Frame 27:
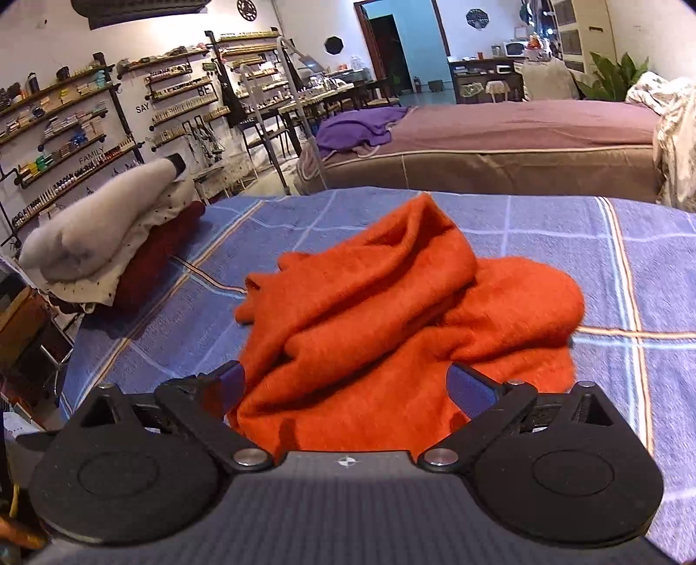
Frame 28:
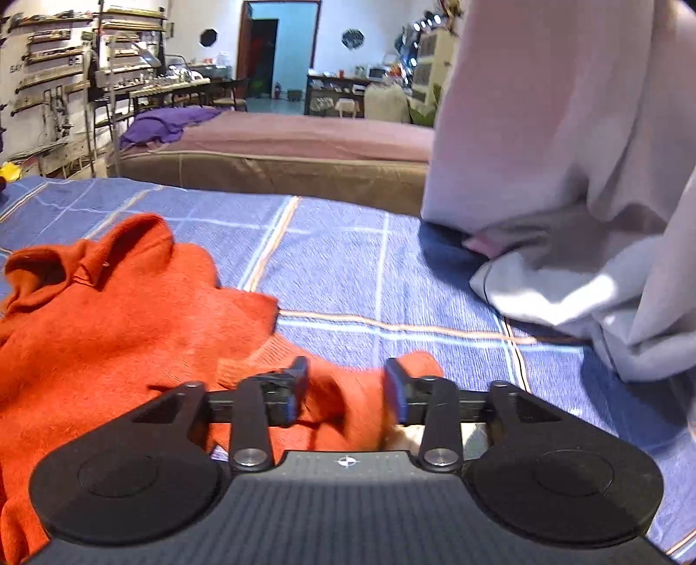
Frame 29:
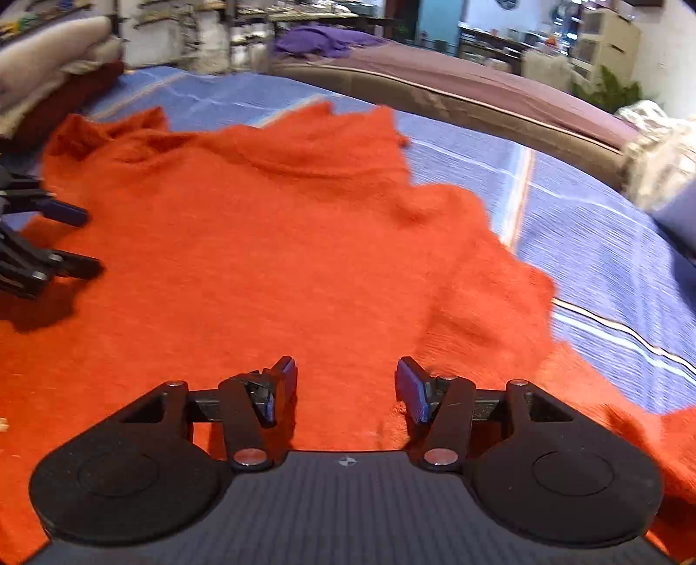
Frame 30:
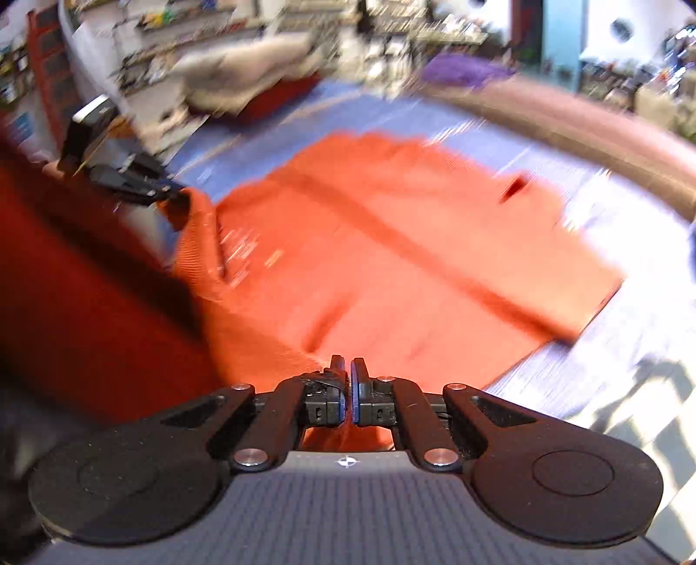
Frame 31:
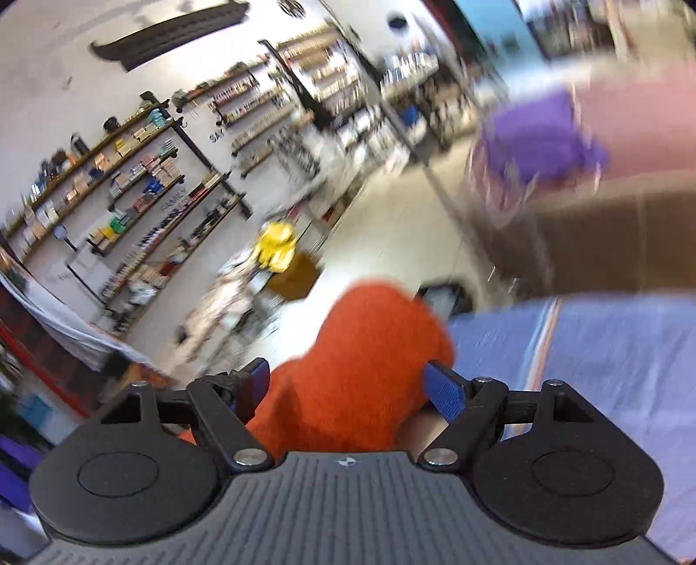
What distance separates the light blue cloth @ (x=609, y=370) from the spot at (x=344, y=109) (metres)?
Looks like 4.09 m.
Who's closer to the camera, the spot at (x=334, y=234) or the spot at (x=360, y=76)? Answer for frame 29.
Looks like the spot at (x=334, y=234).
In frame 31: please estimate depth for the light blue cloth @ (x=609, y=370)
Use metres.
Approximately 0.30 m.
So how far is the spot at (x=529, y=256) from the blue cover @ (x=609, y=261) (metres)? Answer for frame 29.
About 0.11 m.
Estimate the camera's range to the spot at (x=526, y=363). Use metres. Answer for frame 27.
The spot at (x=526, y=363) sits about 0.21 m away.
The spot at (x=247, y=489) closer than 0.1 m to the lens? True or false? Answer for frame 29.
True.
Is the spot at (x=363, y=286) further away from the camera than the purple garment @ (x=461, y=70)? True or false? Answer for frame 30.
False.
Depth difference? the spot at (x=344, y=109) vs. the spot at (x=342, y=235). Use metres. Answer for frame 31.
0.70 m, approximately.
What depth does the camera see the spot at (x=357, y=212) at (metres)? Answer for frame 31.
Depth: 3.13 m.
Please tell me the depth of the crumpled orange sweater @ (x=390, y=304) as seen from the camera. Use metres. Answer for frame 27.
It's 0.22 m away.
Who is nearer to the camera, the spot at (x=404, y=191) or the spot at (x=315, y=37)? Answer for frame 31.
The spot at (x=404, y=191) is closer.
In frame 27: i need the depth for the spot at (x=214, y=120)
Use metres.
About 3.16 m.
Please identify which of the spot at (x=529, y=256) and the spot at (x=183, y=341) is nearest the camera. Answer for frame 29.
Looks like the spot at (x=183, y=341).
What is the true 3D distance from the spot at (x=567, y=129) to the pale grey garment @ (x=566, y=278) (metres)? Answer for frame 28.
Straight line: 0.19 m.
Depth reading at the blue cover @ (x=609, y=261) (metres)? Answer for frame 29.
It's 0.27 m away.
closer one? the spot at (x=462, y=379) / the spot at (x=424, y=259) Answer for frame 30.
The spot at (x=462, y=379) is the nearer one.
